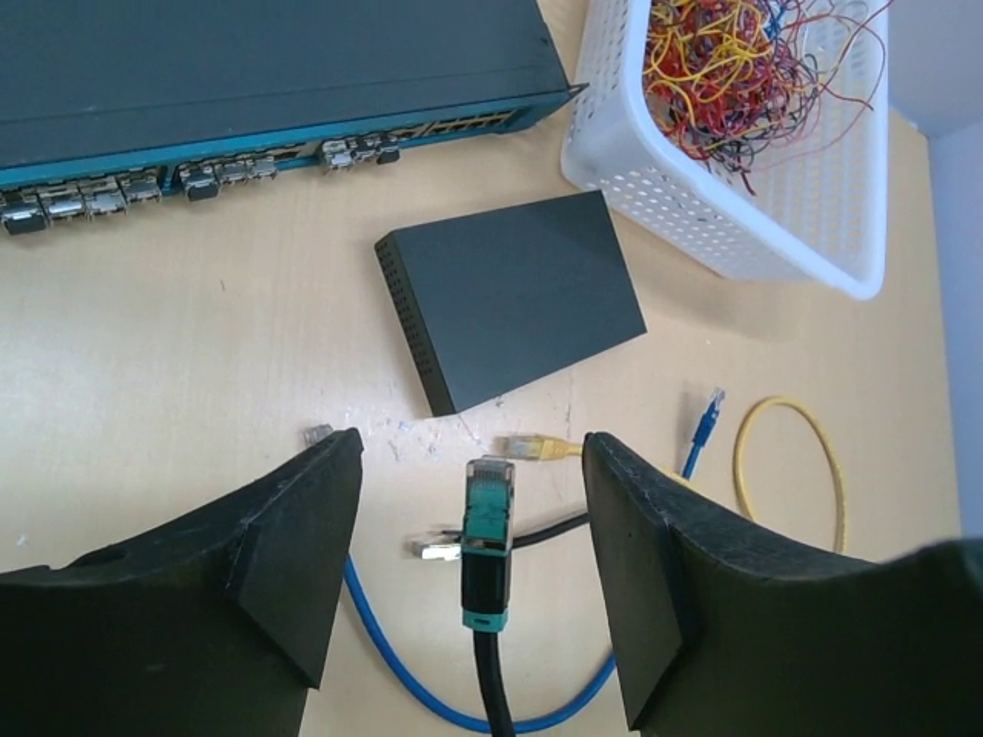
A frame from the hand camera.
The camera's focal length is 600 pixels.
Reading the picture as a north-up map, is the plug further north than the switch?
no
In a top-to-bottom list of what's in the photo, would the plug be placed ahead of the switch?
no
